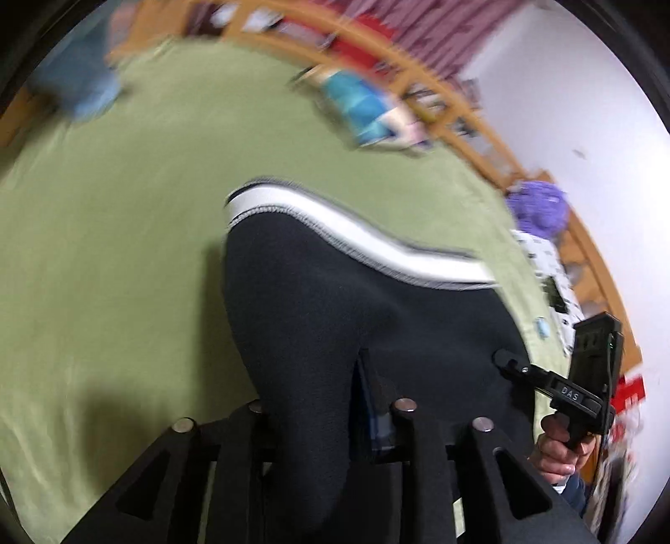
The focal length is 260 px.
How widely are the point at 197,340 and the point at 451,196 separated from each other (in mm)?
730

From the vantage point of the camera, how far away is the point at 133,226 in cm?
18.2

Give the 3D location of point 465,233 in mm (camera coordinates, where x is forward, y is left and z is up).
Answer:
(561, -329, 141)

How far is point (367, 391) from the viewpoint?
90 millimetres

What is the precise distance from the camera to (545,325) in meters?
0.578

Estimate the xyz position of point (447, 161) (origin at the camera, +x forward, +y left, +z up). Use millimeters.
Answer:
(891, -482, 535)

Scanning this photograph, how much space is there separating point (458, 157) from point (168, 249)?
1.293 metres

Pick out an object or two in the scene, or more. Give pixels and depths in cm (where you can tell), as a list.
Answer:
- purple plush (538, 209): 102.7 cm
- green bedspread (105, 251)
- white striped waistband (335, 221)

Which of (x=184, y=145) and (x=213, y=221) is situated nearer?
(x=213, y=221)

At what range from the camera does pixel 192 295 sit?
18.6 centimetres

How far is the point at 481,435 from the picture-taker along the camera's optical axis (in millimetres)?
61

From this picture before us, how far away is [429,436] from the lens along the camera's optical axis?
63 mm

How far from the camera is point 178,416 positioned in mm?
137

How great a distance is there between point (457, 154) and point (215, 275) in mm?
1289

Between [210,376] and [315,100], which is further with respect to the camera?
[315,100]

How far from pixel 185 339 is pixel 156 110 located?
38.8 centimetres

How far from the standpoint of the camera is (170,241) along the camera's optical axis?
0.646 ft

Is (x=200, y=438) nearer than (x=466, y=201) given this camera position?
Yes
